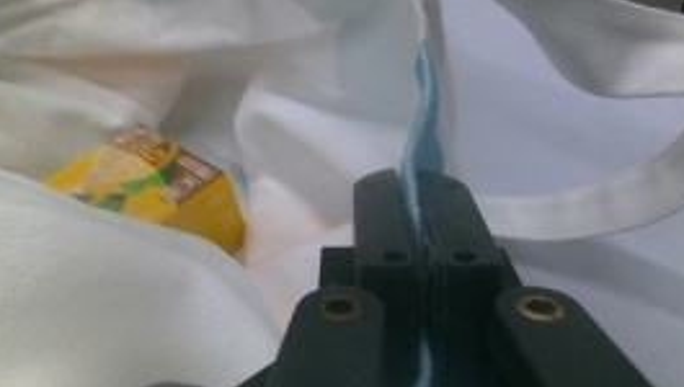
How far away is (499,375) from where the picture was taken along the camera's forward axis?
0.244 feet

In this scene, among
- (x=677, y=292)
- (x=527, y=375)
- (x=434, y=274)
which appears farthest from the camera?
(x=677, y=292)

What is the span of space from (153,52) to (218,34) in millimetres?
32

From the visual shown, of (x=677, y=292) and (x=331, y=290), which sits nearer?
(x=331, y=290)

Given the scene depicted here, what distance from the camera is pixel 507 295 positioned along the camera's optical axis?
74mm

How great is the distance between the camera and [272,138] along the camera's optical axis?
24.6cm

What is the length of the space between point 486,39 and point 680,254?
0.175 m

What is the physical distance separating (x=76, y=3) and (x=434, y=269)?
23.7cm

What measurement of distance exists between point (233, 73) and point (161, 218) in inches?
3.63

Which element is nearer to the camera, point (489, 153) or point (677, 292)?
point (677, 292)

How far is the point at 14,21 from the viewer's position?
0.259 metres

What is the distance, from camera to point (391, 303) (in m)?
0.080

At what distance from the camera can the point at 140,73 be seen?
26.9 centimetres

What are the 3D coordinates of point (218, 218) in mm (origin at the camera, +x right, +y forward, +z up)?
(-50, 229, -10)

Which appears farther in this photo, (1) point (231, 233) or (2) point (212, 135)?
(2) point (212, 135)

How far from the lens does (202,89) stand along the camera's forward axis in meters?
0.281

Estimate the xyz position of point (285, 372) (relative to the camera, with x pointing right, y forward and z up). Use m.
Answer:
(-0.006, 0.059, -0.019)

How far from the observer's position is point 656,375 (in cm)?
18.5

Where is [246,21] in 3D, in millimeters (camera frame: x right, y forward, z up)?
(-43, 250, 77)

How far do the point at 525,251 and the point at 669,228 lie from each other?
2.33 inches

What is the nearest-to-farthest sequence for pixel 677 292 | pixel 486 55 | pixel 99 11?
pixel 677 292
pixel 99 11
pixel 486 55

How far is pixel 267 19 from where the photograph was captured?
247mm

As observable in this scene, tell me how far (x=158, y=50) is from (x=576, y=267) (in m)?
0.205
